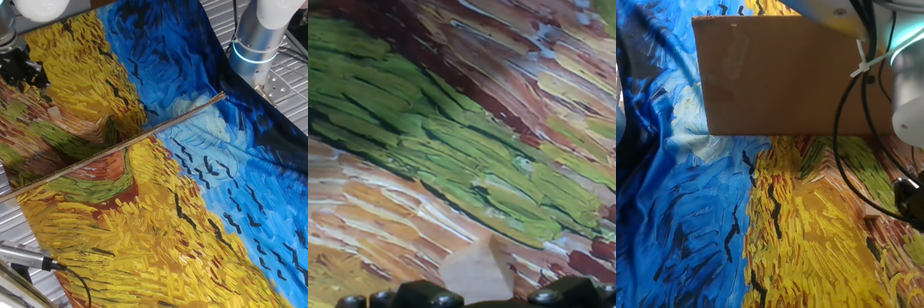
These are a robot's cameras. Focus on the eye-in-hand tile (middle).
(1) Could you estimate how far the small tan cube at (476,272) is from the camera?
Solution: 27.7 cm
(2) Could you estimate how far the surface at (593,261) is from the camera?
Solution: 29.9 cm
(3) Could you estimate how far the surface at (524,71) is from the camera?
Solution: 29.7 cm
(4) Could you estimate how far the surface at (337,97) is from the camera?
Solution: 30.7 cm
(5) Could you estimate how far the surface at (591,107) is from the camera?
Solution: 29.4 cm
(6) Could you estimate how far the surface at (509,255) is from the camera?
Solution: 30.4 cm
